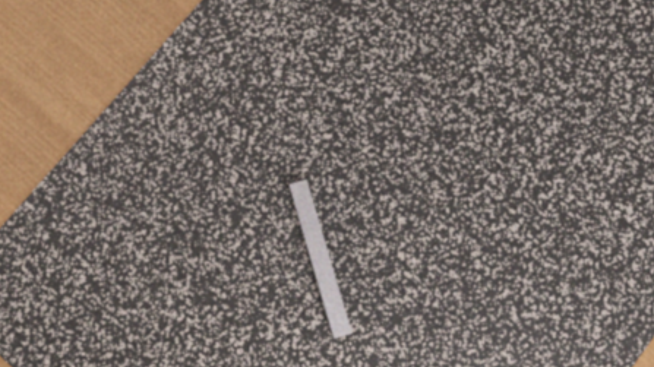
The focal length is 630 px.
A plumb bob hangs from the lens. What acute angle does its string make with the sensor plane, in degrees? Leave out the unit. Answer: 83
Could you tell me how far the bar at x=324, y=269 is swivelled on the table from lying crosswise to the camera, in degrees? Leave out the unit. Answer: 73
